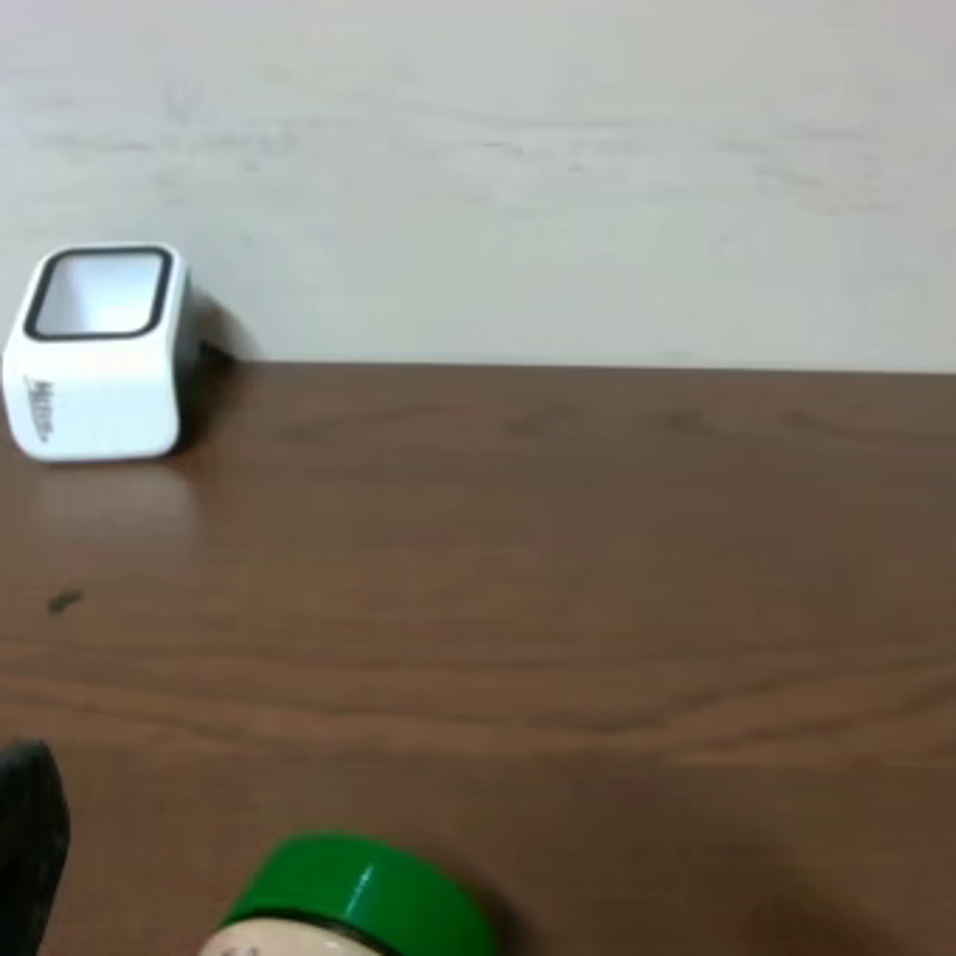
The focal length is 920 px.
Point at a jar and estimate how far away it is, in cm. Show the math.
Pixel: (350, 929)
Edges: (226, 918), (485, 918)
Apparent span = 485 - 226 = 259 px
Physical span ≈ 6.0 cm
Depth = focal length × physical span / apparent span = 920 × 6.0 / 259 = 21.3 cm
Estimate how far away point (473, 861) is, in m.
0.285
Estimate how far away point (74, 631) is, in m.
0.378
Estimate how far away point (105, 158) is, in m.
0.555
